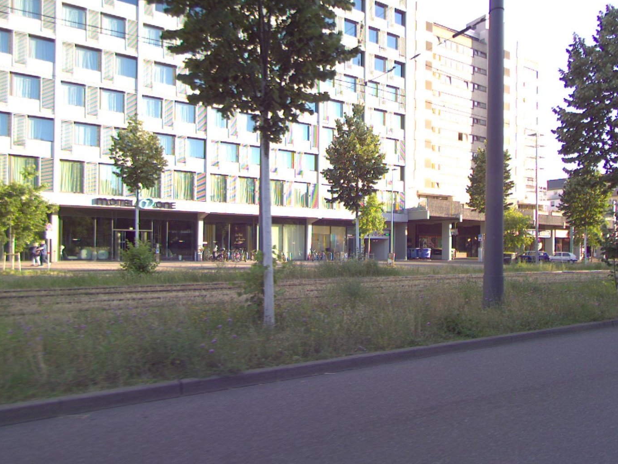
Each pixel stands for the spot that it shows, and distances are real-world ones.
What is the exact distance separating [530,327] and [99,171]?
34.4 metres

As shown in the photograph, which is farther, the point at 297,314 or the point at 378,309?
the point at 378,309

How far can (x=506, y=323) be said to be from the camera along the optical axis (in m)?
7.38

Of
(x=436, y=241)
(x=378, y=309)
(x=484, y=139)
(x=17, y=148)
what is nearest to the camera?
(x=378, y=309)

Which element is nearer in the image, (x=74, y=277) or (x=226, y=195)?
(x=74, y=277)

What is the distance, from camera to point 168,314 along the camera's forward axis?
281 inches

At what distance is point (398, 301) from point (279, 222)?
45.7 meters

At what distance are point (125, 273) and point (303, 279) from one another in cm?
594

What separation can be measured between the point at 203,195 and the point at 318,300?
31434mm

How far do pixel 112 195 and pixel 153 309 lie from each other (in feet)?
99.0

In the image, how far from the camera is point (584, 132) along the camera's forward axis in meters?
11.9

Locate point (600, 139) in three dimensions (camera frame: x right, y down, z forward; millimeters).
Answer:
(7453, -2264, 11455)

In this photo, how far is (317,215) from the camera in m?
44.6

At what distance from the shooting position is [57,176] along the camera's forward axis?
32947mm

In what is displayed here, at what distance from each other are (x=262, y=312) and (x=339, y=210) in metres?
39.8

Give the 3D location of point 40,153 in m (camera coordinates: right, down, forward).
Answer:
(-19.52, -5.50, 32.10)

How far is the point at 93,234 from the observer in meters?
77.7

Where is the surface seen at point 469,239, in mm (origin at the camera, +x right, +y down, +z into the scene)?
(23358, 1062, 64974)

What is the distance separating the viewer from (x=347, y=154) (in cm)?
2085

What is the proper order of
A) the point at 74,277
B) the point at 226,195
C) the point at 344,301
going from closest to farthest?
1. the point at 344,301
2. the point at 74,277
3. the point at 226,195

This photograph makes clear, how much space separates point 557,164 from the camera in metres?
12.5

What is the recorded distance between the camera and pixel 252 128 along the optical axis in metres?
6.23

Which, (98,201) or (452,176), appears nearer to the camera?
(98,201)
